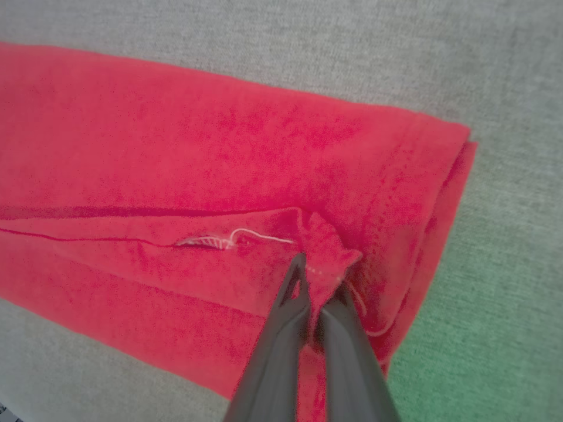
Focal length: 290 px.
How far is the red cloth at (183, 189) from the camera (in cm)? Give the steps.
Real span ≈ 12.9 cm
Opposite edges: (151, 363), (206, 73)
Span in pixels = √((206 - 151)² + (363 - 73)²) = 295 px
Depth = focal length × real span / span in pixels = 290 × 12.9 / 295 = 12.7 cm
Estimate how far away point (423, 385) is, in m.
0.103
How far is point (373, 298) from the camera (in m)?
0.094
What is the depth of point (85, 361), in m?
0.145
